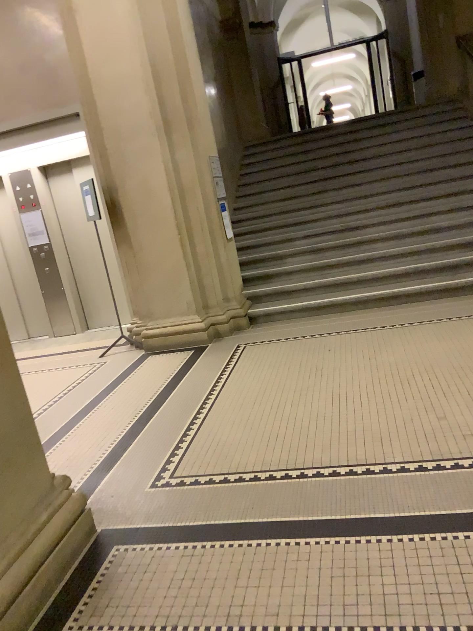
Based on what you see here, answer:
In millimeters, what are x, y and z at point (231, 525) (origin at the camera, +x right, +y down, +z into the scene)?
(-17, 953, 2311)

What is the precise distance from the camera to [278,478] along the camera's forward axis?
102 inches

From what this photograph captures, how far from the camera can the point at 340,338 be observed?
466 cm

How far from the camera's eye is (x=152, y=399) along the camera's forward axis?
4.04 metres

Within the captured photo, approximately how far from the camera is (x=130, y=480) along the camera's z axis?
9.31 feet

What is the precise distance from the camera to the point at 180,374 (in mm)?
4508

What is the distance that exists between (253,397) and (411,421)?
3.85 feet

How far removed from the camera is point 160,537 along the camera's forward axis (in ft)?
7.59

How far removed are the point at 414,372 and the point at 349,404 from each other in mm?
606

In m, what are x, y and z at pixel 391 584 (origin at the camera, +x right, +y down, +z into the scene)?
(0.54, 0.95, 1.80)

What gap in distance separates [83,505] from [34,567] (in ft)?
1.42

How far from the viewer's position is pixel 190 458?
117 inches

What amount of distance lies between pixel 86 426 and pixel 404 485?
230 centimetres

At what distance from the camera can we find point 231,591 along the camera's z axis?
75.3 inches

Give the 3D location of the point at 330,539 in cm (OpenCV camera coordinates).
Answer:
(38, 92, 209)

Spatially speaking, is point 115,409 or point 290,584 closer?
point 290,584

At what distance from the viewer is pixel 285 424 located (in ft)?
10.4

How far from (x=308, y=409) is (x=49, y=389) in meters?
2.57

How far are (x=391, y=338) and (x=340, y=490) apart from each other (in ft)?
7.40
